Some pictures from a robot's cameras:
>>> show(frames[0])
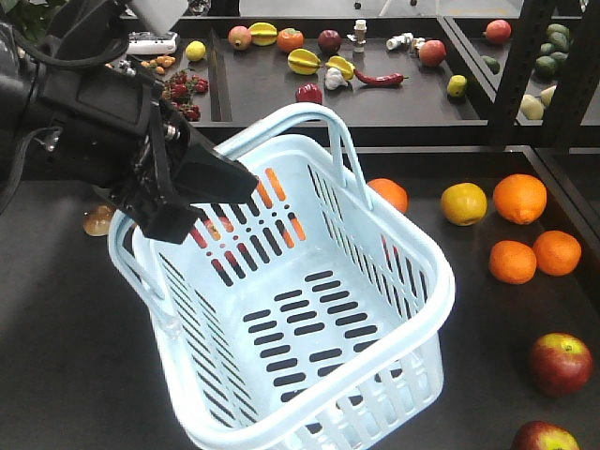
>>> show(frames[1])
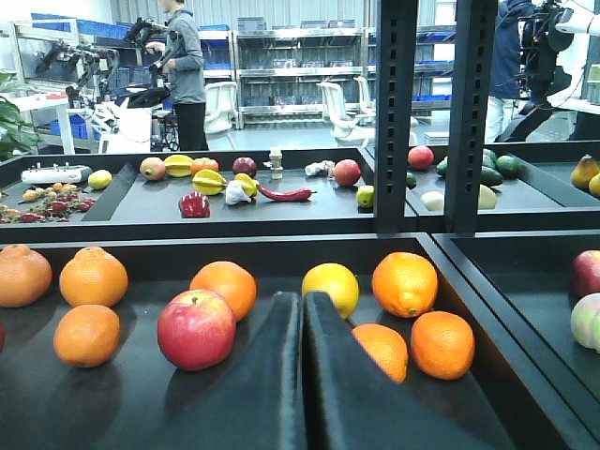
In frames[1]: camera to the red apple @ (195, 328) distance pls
54.7 cm
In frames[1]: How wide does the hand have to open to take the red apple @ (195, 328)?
9.2 cm
